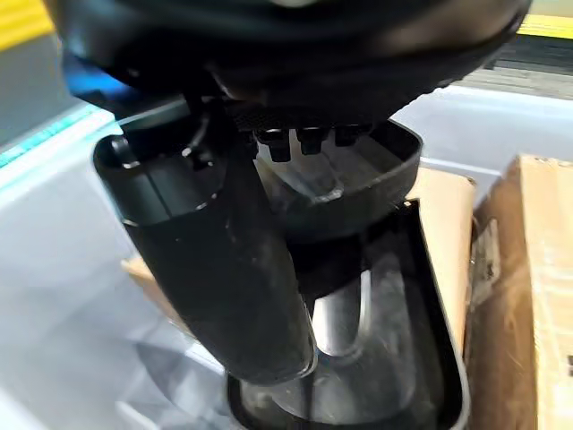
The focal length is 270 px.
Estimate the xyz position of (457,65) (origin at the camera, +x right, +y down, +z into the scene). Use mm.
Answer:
(31, -28, 49)

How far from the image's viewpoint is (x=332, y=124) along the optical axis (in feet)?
0.221

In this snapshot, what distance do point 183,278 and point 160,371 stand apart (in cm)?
30.8

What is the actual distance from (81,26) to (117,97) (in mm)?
11

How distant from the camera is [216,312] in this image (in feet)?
0.220

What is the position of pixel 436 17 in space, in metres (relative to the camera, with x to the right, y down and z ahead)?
(0.023, -0.031, 0.041)

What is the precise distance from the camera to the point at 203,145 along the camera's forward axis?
0.051 m

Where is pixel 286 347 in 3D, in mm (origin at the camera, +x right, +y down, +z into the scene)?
(1, 37, 81)

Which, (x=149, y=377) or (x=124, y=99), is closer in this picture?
(x=124, y=99)

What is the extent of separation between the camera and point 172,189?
0.050 m

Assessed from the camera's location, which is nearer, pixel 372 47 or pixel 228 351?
pixel 372 47

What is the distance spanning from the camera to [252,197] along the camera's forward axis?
62 mm

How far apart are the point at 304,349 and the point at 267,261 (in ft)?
0.129

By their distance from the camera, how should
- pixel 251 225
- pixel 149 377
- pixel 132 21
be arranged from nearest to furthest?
pixel 132 21
pixel 251 225
pixel 149 377

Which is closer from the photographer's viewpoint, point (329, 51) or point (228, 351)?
point (329, 51)

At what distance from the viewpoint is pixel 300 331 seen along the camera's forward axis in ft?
0.272

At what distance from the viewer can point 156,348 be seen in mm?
302

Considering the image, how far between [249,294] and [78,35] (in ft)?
0.188

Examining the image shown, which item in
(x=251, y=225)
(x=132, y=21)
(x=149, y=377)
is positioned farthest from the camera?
(x=149, y=377)

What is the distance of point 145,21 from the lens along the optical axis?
39 millimetres

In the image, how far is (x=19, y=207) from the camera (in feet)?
0.660

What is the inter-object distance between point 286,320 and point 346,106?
0.187ft

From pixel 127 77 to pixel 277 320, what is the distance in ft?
0.210
